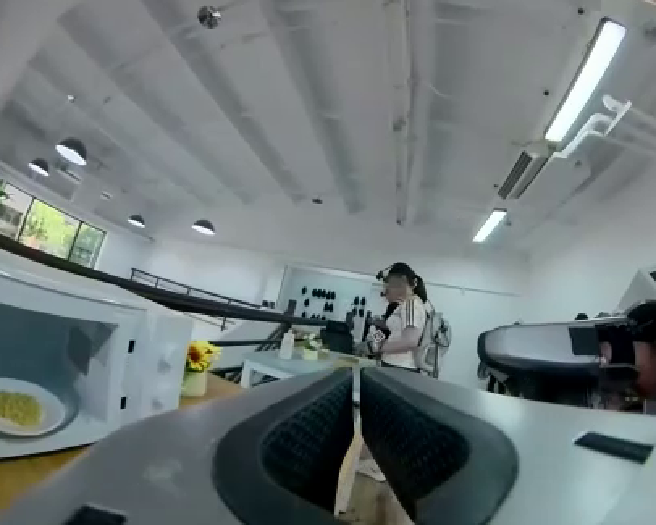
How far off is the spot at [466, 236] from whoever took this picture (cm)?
481
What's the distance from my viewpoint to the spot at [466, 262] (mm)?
4698
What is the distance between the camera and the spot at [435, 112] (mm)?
2356
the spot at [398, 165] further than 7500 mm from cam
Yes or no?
no
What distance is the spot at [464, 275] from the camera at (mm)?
4651
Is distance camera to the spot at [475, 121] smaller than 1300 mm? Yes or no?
no
